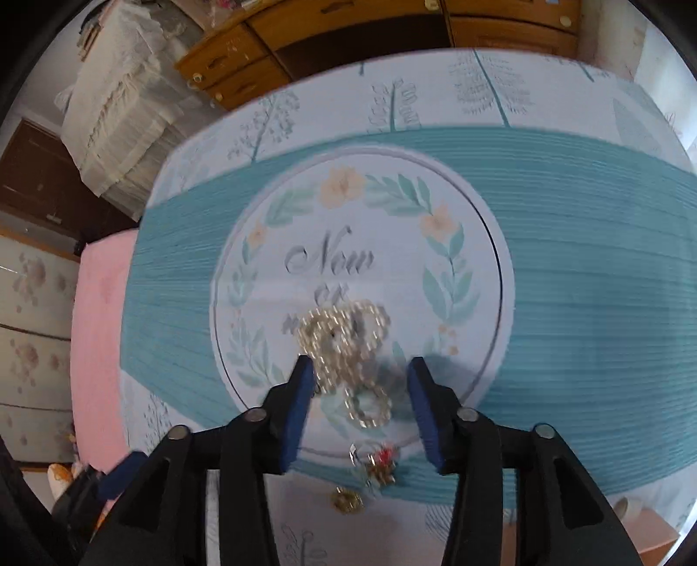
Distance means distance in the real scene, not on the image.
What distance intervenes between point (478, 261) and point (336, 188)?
101mm

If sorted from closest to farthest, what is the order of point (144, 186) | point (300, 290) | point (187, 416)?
point (300, 290), point (187, 416), point (144, 186)

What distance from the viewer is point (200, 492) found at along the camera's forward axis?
5.2 cm

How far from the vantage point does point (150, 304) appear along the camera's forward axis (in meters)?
0.233

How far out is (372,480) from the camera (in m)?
0.124

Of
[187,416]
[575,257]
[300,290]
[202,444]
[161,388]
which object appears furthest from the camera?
[161,388]

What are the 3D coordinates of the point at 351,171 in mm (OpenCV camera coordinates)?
(-5, -86, 164)

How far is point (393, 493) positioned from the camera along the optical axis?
0.118 m

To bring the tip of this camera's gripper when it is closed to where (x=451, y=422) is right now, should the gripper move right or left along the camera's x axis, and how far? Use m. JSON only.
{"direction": "right", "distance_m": 0.027}

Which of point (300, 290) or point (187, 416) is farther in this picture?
point (187, 416)

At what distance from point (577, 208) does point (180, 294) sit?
0.315 m

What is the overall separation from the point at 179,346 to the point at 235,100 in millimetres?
967

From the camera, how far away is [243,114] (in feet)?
0.786

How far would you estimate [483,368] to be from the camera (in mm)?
117

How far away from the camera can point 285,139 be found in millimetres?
197

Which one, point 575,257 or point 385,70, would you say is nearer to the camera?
point 575,257

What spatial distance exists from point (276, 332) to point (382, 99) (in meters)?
0.194

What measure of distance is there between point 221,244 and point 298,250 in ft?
0.275

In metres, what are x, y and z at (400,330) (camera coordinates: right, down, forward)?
(0.021, 0.016, 0.135)

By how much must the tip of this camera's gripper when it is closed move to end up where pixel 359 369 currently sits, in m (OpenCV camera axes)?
(-0.001, 0.001, 0.009)

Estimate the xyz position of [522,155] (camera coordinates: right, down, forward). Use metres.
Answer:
(0.101, -0.089, 0.125)

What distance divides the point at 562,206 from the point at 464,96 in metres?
0.111

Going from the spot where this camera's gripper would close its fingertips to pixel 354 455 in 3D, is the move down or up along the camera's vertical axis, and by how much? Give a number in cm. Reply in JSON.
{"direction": "down", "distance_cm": 5.0}

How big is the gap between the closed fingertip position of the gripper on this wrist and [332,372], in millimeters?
21

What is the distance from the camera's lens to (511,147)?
129mm

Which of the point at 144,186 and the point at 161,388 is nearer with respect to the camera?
the point at 161,388

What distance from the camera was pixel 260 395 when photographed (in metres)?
0.158
